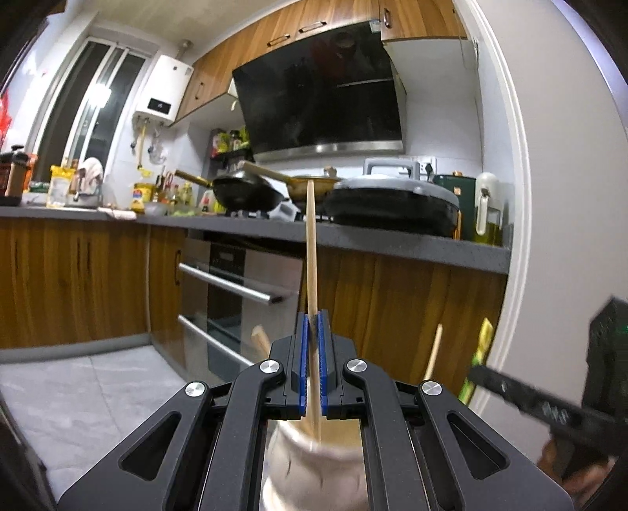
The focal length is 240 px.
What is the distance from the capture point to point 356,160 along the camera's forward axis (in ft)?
3.543

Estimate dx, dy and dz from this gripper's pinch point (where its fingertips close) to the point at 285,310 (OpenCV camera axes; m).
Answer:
(-0.073, 0.094, 0.470)

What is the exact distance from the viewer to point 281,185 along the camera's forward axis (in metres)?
1.243

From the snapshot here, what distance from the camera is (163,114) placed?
1.299 m

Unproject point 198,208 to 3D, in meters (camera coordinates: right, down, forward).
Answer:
(-0.799, -0.353, 1.511)

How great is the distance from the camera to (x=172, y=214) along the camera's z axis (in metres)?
1.322

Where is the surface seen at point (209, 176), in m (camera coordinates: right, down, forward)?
(-0.775, -0.614, 1.591)

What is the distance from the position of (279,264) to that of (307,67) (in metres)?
0.947

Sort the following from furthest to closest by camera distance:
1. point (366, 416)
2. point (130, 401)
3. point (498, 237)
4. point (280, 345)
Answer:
point (130, 401)
point (498, 237)
point (280, 345)
point (366, 416)

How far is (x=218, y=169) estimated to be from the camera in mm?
1590

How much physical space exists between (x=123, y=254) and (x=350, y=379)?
139.2 cm

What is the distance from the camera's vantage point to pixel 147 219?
1040 millimetres

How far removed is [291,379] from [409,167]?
0.523 meters

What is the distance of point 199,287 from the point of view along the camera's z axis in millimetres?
816

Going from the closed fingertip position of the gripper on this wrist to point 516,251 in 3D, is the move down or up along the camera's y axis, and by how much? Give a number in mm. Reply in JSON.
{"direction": "up", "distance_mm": 47}

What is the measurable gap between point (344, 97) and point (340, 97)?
21 mm

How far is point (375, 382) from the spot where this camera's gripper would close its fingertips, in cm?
6.2

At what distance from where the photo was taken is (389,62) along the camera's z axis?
697mm

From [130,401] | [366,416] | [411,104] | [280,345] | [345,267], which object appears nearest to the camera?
[366,416]

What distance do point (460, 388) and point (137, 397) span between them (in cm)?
119.5

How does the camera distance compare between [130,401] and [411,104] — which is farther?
[411,104]

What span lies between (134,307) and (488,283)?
5.076ft

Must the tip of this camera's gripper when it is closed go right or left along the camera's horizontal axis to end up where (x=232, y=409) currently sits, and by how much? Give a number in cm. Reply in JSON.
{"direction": "left", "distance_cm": 2.3}

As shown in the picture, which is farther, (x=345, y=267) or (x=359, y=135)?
(x=359, y=135)

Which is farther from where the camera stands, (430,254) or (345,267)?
(345,267)

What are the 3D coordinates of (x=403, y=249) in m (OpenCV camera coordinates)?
(0.162, -0.020, 0.422)

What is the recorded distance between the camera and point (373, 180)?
1.481ft
